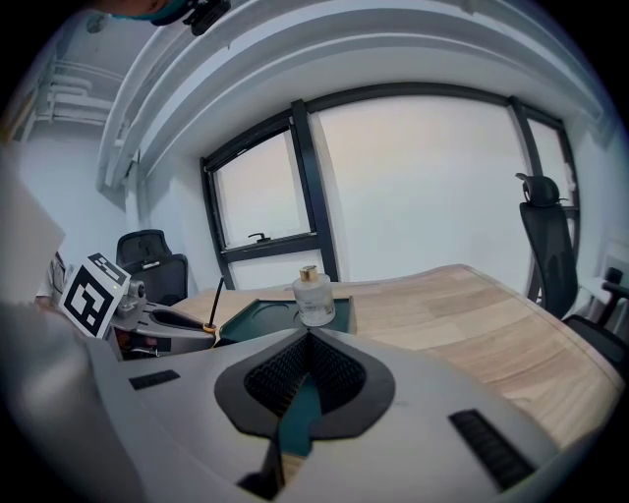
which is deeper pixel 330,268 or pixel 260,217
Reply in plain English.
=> From the camera's viewpoint, the farther of pixel 330,268 and pixel 260,217 is pixel 260,217.
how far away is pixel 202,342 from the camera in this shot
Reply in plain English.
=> In this image, the depth of pixel 202,342 is roughly 5.8 inches.
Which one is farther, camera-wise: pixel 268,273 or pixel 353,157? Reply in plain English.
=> Between pixel 268,273 and pixel 353,157, the more distant from the lens is pixel 268,273.
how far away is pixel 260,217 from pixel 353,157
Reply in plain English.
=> The estimated distance from pixel 260,217 to pixel 353,157 is 27.1 inches.
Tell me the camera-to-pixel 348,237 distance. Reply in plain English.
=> The z-distance from the camera to pixel 348,237 is 33.4 inches.
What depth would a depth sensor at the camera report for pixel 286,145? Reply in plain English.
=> The depth of pixel 286,145 is 31.5 inches.
